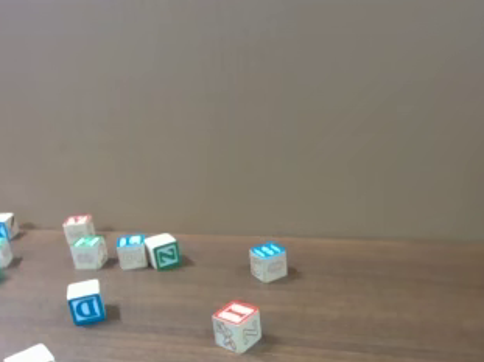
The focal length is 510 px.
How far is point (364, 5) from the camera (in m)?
0.512
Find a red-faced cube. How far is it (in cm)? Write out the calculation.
Pixel: (237, 317)
Edges: (237, 302), (237, 351)
Size in the image = 351 - 302 = 49 px
Real size ~ 4.1 cm
Depth = focal length * real size / size in the image = 510 * 4.1 / 49 = 42.7 cm
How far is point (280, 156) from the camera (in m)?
0.604
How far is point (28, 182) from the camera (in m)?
0.695
